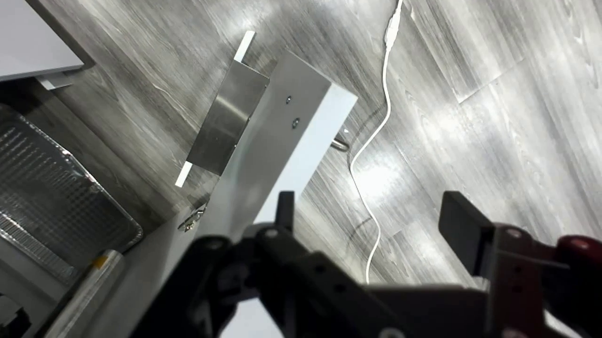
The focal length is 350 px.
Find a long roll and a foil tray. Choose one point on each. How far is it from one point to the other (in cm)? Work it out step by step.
Long roll: pixel (87, 291), depth: about 74.1 cm
Foil tray: pixel (42, 197), depth: about 101.9 cm
Offset in the image plane: about 35.4 cm
Depth offset = 101.9 - 74.1 = 27.8 cm
Straight-line distance = sqrt(offset in the image plane^2 + depth offset^2) = sqrt(35.4^2 + 27.8^2) = 45.0 cm
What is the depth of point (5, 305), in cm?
78.5
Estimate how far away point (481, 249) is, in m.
0.13
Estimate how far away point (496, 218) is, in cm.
122.5
